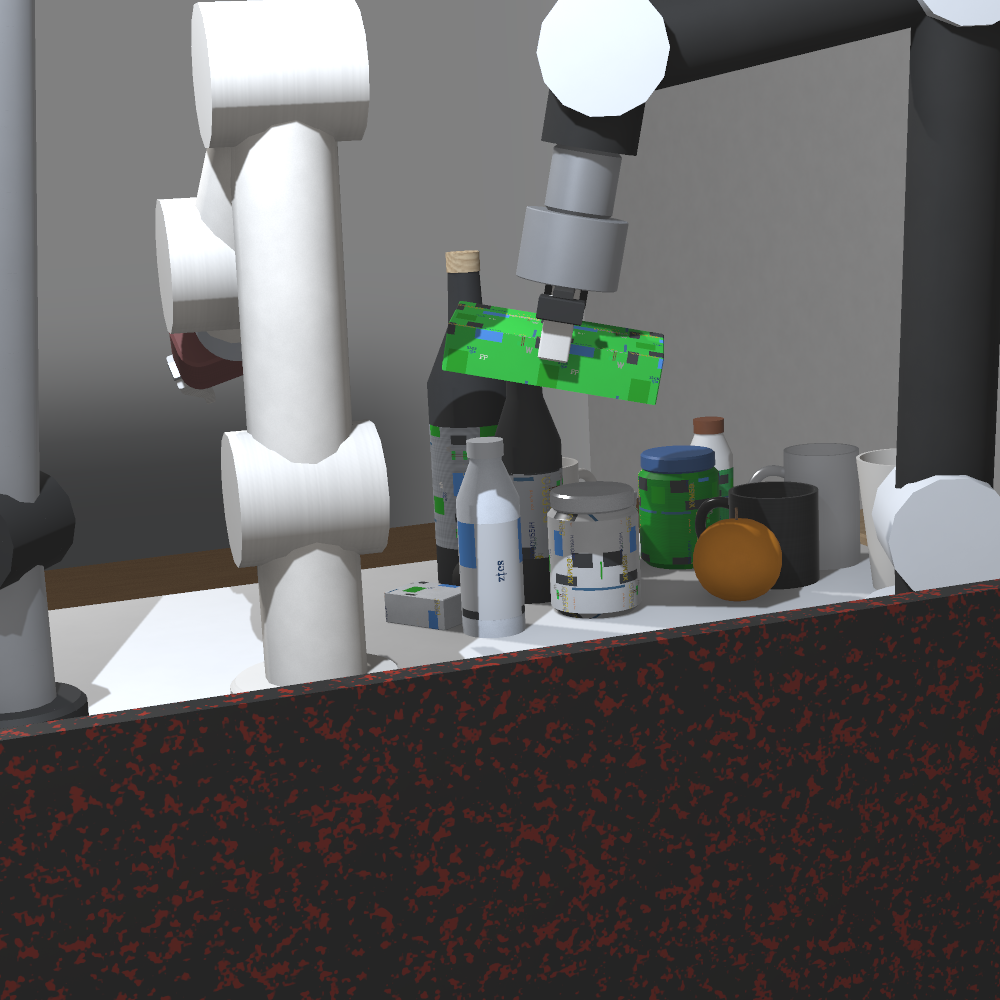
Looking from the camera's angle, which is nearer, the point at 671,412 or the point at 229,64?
the point at 229,64

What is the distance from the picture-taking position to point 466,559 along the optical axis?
152.2 centimetres

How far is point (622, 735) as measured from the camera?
104.9 centimetres

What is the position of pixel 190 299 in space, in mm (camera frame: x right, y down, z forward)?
(-209, -135, 1265)

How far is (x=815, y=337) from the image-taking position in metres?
5.66

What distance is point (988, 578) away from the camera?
4.532 feet

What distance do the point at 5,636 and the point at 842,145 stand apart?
450.7 cm

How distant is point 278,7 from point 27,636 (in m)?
0.45

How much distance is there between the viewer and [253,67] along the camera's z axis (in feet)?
3.86

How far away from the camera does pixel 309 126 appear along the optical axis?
1.21 m

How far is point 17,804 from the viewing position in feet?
3.07

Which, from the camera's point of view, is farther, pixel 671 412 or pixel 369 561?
pixel 671 412

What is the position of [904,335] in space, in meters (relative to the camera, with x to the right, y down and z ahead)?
(0.301, -0.122, 1.393)

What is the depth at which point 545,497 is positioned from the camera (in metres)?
1.61

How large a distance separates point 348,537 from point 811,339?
4550 millimetres

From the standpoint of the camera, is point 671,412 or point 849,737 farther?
point 671,412

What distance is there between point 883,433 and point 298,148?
4406 mm
